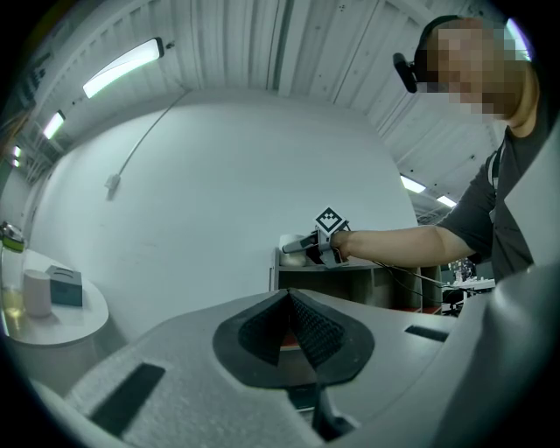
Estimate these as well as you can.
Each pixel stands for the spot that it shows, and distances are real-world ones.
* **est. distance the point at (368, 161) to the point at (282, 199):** 734 mm
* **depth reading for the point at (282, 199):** 582 mm
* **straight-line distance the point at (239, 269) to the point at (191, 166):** 572 mm
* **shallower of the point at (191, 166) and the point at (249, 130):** The point at (191, 166)
